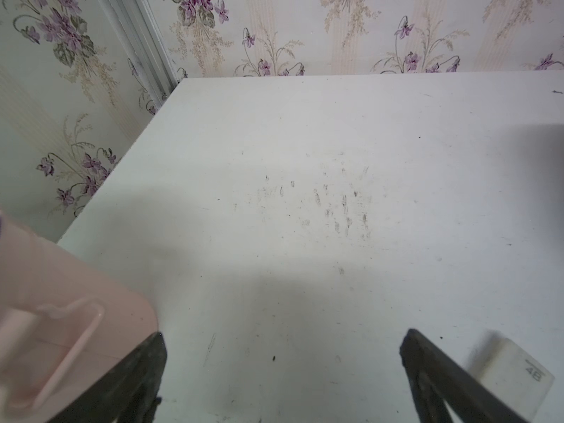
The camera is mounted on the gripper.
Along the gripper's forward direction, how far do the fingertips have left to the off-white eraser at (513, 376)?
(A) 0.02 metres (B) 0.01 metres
(A) 0.02 metres
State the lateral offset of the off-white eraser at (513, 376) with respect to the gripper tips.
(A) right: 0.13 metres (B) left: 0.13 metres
(A) right: 0.13 metres
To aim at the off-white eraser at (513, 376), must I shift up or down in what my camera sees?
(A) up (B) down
(B) down
